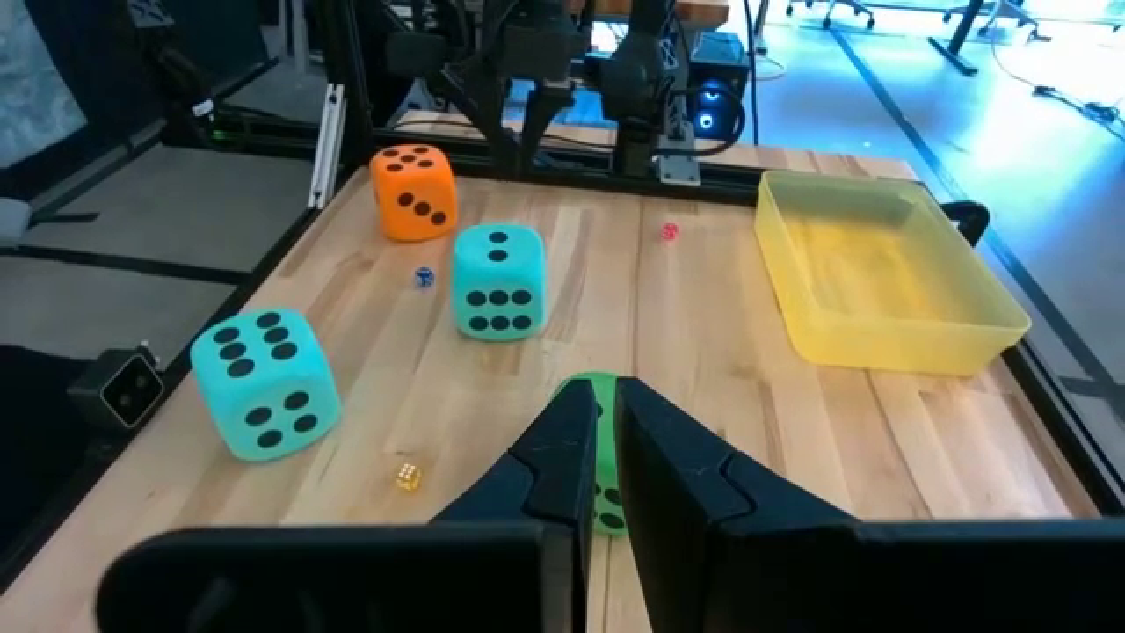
**If you swept your eyes up from the bottom edge of the picture, which of the orange-red die at (412, 173) or the teal die at (264, 371) would you come to first?**
the teal die

**If the only one of the orange-red die at (412, 173) and the teal die at (264, 371) left unmoved is the one nearest the lens, is the teal die at (264, 371) left unmoved?**
yes

